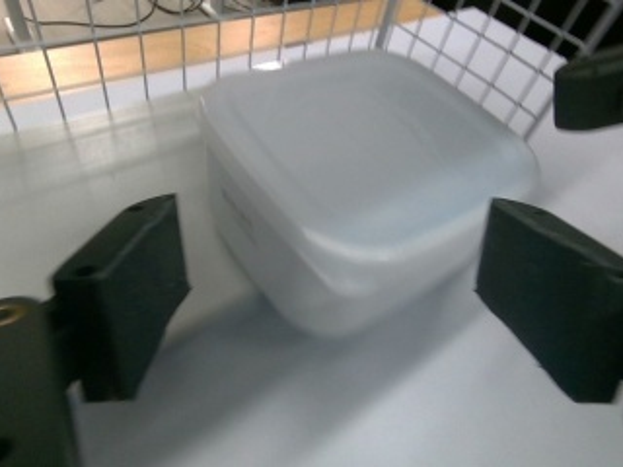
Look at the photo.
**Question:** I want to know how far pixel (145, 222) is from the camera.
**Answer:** 9.2 centimetres

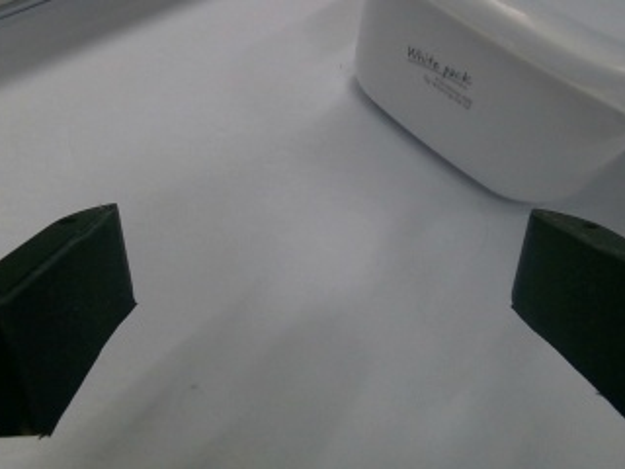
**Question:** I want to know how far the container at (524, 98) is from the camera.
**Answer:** 13.1 centimetres

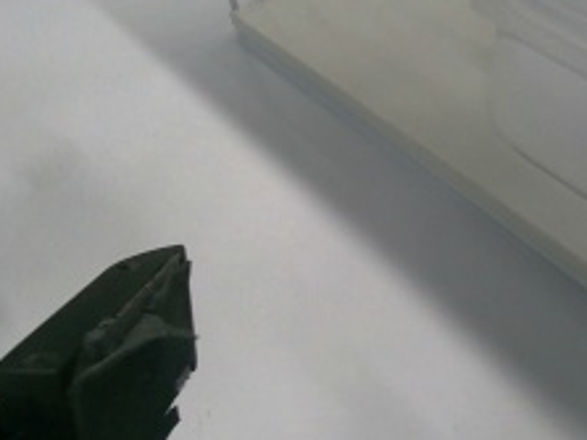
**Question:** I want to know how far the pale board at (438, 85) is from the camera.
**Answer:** 25.5 centimetres

